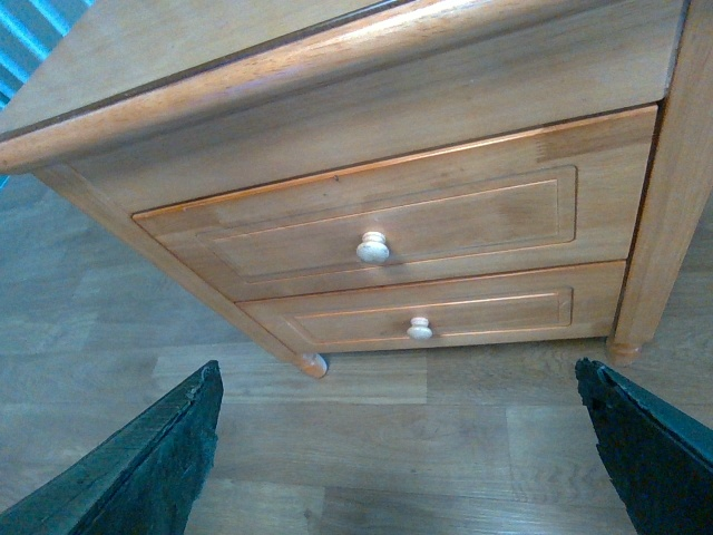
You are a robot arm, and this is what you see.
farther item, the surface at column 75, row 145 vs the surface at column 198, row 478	surface at column 75, row 145
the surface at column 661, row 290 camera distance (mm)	380
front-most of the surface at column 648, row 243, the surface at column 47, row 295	surface at column 648, row 243
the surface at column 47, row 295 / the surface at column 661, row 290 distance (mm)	1245
